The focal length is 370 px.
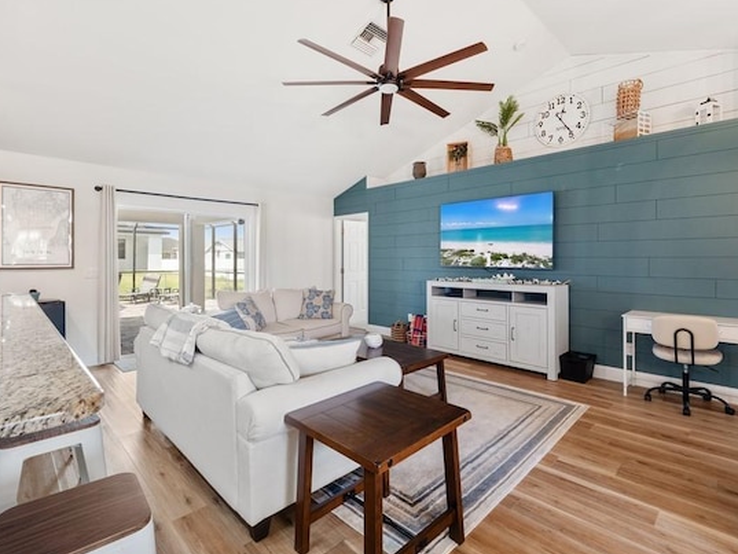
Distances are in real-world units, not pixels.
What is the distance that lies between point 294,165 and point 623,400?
489 cm

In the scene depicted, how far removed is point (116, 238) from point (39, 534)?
15.2ft

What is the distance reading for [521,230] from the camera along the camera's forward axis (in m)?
4.43

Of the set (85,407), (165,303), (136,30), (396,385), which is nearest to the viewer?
(85,407)

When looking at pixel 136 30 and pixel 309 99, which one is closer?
pixel 136 30

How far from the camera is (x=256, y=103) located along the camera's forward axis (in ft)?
13.3

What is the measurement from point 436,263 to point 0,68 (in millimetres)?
4811

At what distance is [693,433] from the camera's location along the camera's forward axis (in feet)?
8.71

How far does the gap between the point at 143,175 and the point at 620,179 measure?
567 cm

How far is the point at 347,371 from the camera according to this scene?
2.04 m

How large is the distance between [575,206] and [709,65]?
1.68 metres

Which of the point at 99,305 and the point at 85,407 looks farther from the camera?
the point at 99,305

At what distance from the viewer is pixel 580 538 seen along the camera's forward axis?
1737mm

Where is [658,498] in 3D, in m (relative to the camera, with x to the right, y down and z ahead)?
(1.57, 1.19, 1.98)

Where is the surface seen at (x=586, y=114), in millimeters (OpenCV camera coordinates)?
(2463, -1841, 4055)

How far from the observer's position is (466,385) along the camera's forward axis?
148 inches

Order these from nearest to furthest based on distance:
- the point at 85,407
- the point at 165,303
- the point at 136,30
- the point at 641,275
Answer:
the point at 85,407 < the point at 136,30 < the point at 641,275 < the point at 165,303

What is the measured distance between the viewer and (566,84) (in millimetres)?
4201

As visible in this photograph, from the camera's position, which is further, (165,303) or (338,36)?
(165,303)

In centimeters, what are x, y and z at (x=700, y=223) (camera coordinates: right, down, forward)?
(303, -49, 325)

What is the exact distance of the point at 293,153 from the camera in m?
5.18

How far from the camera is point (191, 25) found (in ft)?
9.86

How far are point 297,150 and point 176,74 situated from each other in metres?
1.84
